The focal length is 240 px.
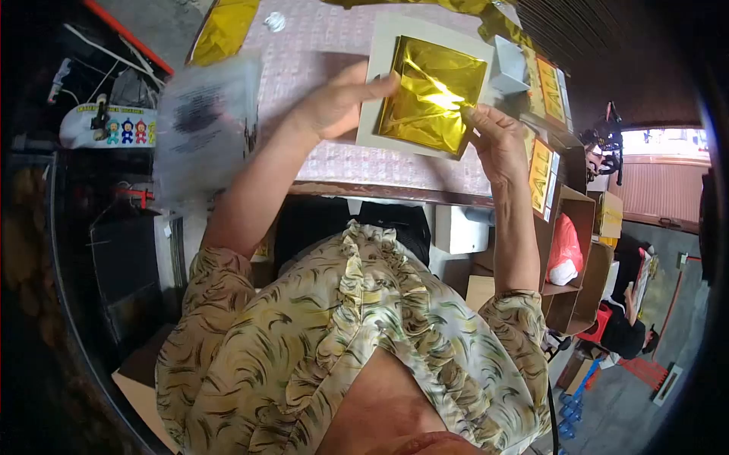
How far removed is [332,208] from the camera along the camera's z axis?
0.597m

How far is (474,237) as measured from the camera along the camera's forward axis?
104.1 cm

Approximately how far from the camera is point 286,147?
25.9 centimetres

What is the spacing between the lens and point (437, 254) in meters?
1.173

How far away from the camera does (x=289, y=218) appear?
0.551 m

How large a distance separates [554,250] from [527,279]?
74.5cm

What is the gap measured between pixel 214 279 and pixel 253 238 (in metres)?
0.084

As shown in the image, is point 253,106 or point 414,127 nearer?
point 414,127

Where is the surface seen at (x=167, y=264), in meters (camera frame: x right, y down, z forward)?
(-0.930, 0.184, 0.839)

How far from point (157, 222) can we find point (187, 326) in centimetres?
103.4

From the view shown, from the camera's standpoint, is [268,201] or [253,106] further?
[253,106]

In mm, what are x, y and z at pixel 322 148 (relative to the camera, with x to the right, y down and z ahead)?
(-62, -132, 379)

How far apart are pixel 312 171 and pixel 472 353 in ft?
1.135

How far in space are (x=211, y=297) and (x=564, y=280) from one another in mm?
1255

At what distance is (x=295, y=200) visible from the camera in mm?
549

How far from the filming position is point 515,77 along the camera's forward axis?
33.1 centimetres

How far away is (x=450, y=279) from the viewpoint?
1.161m

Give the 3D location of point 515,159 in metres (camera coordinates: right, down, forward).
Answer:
(0.194, -0.084, 0.236)

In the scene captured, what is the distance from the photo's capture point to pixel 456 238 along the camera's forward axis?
1028 mm

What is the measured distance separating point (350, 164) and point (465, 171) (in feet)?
0.732
